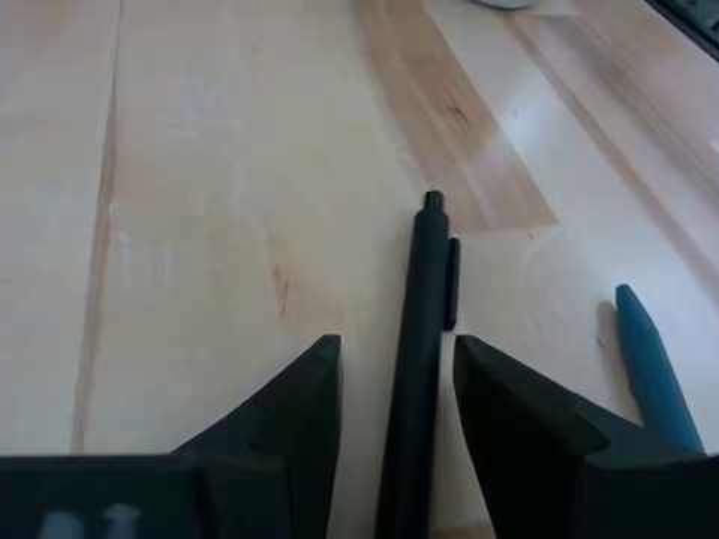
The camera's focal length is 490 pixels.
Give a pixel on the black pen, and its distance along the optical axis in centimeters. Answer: 415,360, 11 centimeters
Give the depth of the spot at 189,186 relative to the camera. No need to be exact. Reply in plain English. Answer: The range from the camera to the spot at 189,186 is 14 centimeters.
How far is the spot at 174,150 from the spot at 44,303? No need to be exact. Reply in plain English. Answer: Going straight from the spot at 174,150 to the spot at 44,303 covers 6 centimeters.
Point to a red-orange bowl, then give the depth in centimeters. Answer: No red-orange bowl in view, so I can't say.
